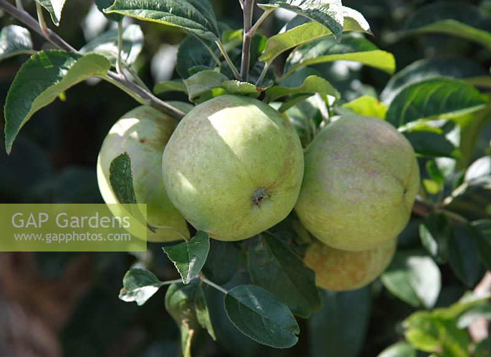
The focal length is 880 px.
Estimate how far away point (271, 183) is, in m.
0.462
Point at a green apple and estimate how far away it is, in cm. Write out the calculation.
Location: (233, 167)
Endpoints: (226, 239), (240, 97)
Apparent span = √((240 − 226)² + (239 − 97)²) = 143 px
True span ≈ 7.4 cm
Distance from the camera = focal length × true span ÷ apparent span = 880 × 7.4 ÷ 143 = 45.5 cm
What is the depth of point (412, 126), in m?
0.585
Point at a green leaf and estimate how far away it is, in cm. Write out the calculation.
Location: (340, 54)
Endpoints: (288, 56), (393, 55)
Apparent span = √((393 − 288)² + (56 − 55)²) = 105 px
True span ≈ 6.4 cm
Distance from the camera = focal length × true span ÷ apparent span = 880 × 6.4 ÷ 105 = 53.6 cm
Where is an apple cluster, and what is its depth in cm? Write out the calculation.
Location: (272, 181)
Endpoints: (102, 146), (409, 208)
Apparent span = √((409 − 102)² + (208 − 146)²) = 313 px
True span ≈ 17.8 cm
Distance from the camera = focal length × true span ÷ apparent span = 880 × 17.8 ÷ 313 = 50.0 cm
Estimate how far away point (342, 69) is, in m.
0.723
